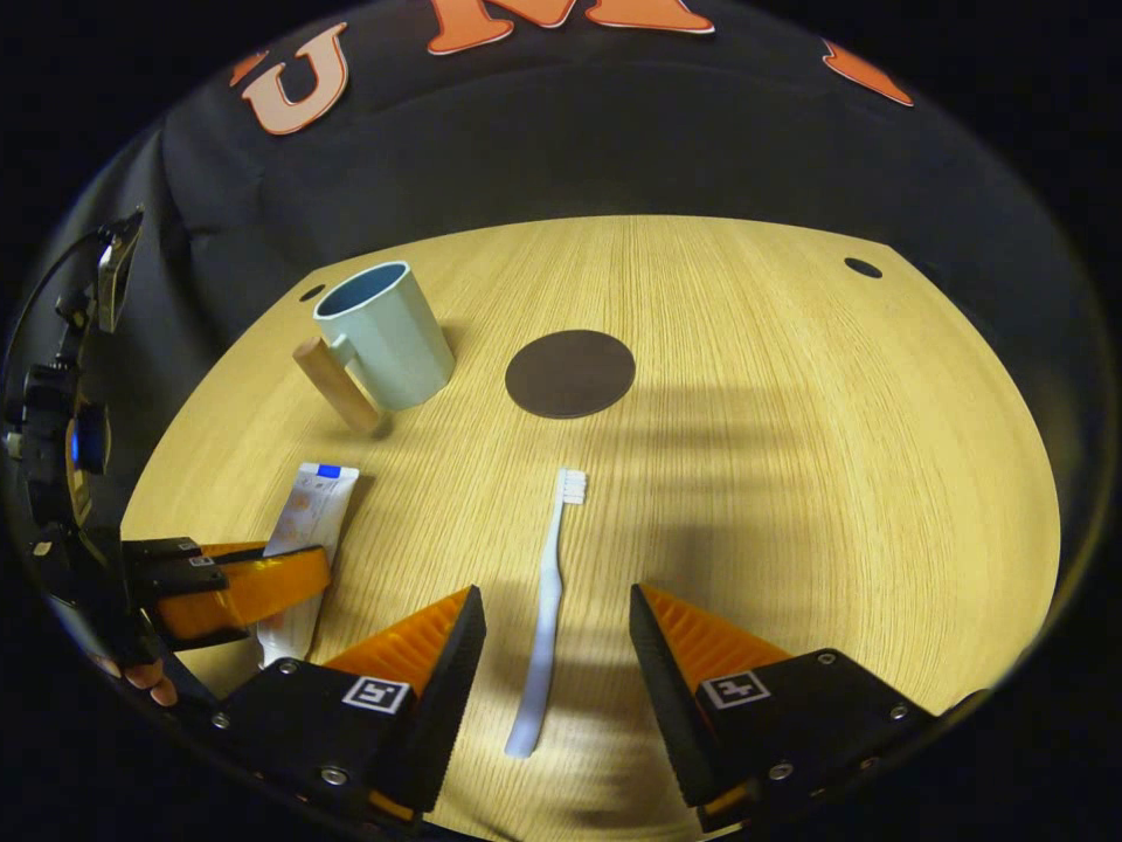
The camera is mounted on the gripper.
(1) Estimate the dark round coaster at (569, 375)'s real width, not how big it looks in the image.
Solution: It's about 92 millimetres across.
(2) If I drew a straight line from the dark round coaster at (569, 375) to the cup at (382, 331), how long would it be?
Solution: I'd say 133 millimetres.
